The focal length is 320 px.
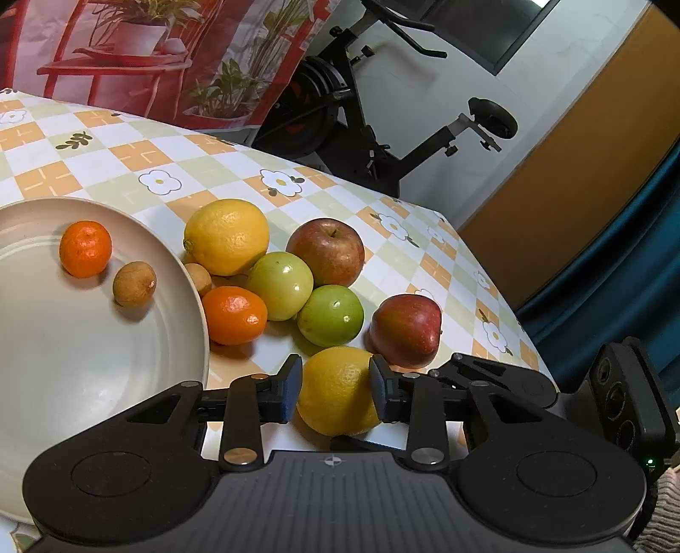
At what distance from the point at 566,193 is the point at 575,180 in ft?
0.168

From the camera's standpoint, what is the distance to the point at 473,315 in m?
0.413

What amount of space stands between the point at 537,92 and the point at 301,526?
1.585 m

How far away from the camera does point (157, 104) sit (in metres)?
0.677

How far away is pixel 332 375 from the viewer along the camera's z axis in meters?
0.166

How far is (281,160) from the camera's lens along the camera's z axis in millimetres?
422

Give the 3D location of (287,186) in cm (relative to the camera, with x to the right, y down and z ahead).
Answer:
(-5.6, -12.3, 37.3)

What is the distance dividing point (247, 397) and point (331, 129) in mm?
1322

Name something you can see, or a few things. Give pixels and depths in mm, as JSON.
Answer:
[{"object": "checked floral tablecloth", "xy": [426, 251], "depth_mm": 465}, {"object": "beige round plate", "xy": [167, 291], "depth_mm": 176}, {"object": "rough-skinned yellow lemon", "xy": [338, 391], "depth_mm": 162}]

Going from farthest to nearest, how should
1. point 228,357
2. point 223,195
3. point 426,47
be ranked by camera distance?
point 426,47
point 223,195
point 228,357

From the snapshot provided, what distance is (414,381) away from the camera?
107 mm

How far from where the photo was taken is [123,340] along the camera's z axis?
15.1cm

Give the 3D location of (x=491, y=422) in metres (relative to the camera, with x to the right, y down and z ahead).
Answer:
(0.041, 0.035, 0.069)

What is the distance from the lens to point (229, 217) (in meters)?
0.198

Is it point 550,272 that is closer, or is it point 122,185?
point 122,185

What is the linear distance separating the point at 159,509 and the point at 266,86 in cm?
126.4

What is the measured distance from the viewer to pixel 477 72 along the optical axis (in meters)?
1.062

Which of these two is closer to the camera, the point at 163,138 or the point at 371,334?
the point at 371,334
